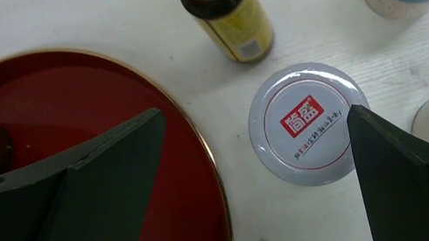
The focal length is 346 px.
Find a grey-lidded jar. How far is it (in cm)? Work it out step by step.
Location: (307, 134)
Edge pixels: (293, 183), (318, 63)
Span in the image = sqrt((318 - 293)**2 + (183 - 63)**2) = 123 px
Physical span ~ 6.1 cm
Distance from the camera = focal length * physical span / span in the image = 346 * 6.1 / 123 = 17.2 cm
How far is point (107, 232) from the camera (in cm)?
9.6
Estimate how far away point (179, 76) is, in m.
0.284
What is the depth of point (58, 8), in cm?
31.0
